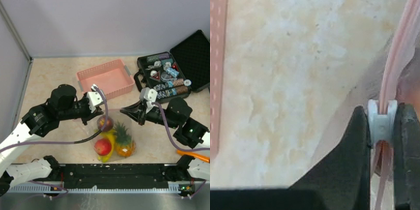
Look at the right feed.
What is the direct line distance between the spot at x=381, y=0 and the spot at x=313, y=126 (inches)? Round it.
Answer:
6in
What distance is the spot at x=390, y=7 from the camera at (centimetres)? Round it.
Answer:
44cm
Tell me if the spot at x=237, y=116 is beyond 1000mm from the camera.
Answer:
no
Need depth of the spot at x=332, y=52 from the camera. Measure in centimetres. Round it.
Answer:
46cm
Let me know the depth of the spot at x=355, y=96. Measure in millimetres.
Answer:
442mm
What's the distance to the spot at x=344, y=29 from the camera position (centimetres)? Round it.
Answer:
46cm
